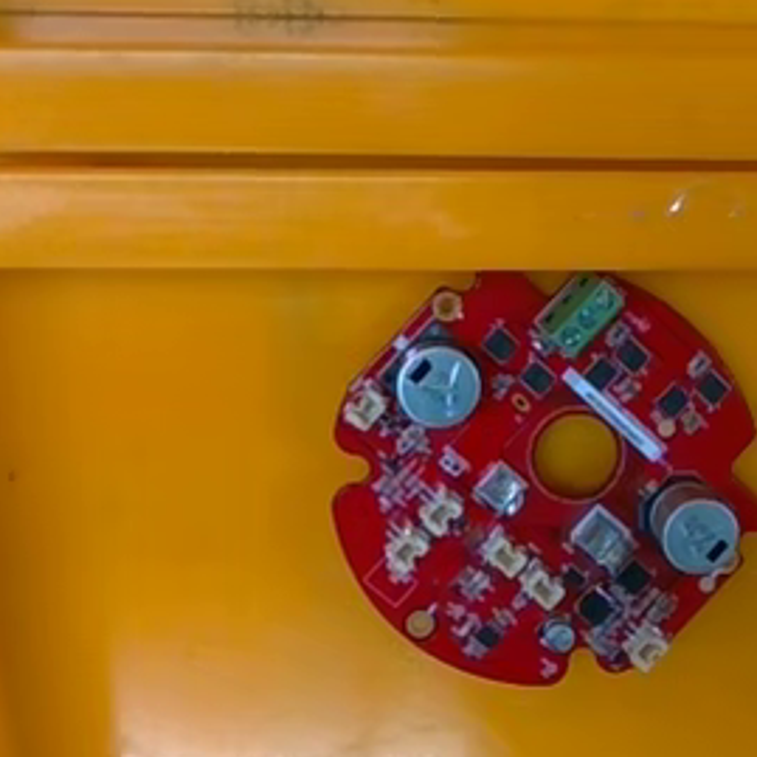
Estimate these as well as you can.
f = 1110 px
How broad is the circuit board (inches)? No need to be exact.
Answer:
4 inches
